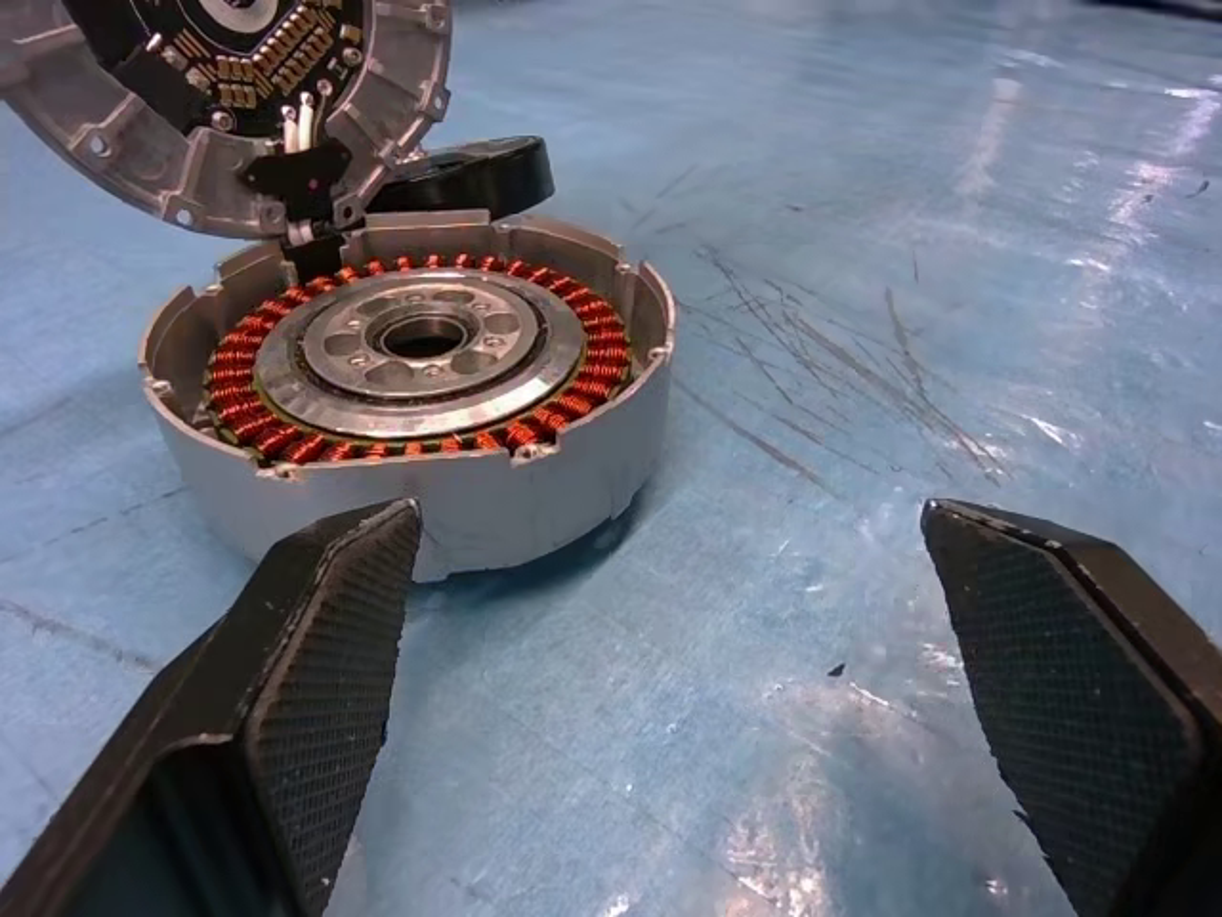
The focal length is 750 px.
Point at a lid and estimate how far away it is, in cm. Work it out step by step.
Location: (243, 119)
Edge pixels: (23, 119), (440, 119)
Span in the image = 440 − 23 = 417 px
Physical span ≈ 8.0 cm
Depth = focal length × physical span / span in the image = 750 × 8.0 / 417 = 14.4 cm
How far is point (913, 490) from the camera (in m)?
0.158
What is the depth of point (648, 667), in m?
0.122
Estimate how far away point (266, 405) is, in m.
0.127
